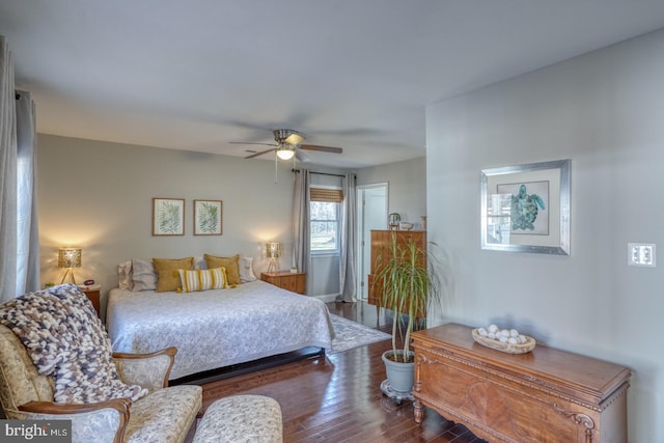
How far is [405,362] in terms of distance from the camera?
2.86 metres

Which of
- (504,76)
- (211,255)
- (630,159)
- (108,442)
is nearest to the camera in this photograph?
(108,442)

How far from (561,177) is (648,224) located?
20.5 inches

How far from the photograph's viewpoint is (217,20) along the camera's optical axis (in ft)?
5.92

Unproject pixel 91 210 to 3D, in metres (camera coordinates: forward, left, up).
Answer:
(4.43, 3.08, 0.15)

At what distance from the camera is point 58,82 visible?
2609 millimetres

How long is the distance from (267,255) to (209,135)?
2.25 m

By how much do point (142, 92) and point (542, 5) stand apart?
9.15ft

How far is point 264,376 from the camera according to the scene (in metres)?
3.35

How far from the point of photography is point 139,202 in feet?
15.6

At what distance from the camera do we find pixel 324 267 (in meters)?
6.52

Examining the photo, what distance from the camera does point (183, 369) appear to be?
10.0ft

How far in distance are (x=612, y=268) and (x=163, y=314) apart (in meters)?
3.48

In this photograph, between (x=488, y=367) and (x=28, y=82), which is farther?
(x=28, y=82)

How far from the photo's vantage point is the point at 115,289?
433 centimetres

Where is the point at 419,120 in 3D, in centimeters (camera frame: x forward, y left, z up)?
(355, -90, 103)

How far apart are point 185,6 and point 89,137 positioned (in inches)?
138

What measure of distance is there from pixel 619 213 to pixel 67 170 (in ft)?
18.0

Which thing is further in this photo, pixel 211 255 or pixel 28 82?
pixel 211 255

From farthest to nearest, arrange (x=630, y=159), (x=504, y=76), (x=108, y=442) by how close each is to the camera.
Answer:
(x=504, y=76), (x=630, y=159), (x=108, y=442)

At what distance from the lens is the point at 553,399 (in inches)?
71.6

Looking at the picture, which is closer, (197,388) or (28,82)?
(197,388)

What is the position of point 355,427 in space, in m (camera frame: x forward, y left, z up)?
(2.46, -0.17, -1.47)
